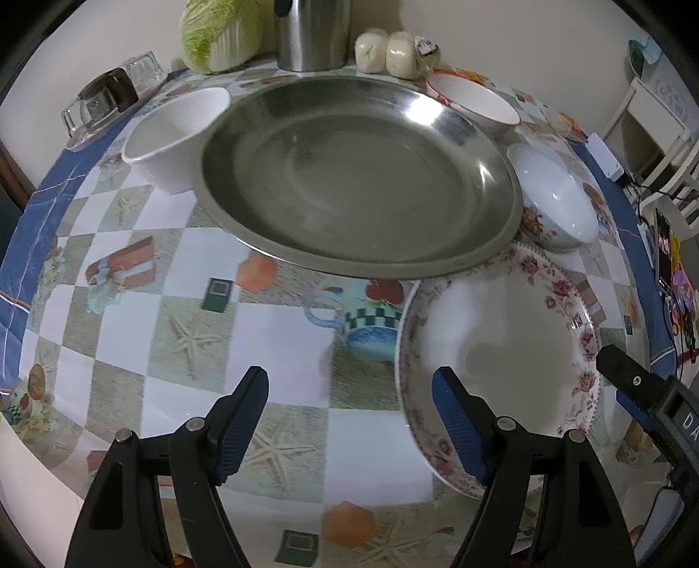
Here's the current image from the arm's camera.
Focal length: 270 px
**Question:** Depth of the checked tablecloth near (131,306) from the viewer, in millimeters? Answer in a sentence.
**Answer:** The estimated depth of the checked tablecloth near (131,306) from the camera is 162 millimeters.

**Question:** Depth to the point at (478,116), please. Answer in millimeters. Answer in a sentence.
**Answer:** The point at (478,116) appears at a camera distance of 189 millimeters.

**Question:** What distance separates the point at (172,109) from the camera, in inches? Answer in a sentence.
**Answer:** Looking through the camera, the point at (172,109) is about 7.1 inches away.

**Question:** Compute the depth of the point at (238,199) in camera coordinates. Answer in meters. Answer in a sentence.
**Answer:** The point at (238,199) lies at roughly 0.151 meters from the camera.

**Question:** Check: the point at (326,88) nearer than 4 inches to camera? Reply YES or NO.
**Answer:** NO

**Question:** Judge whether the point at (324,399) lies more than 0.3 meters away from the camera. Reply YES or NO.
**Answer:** NO

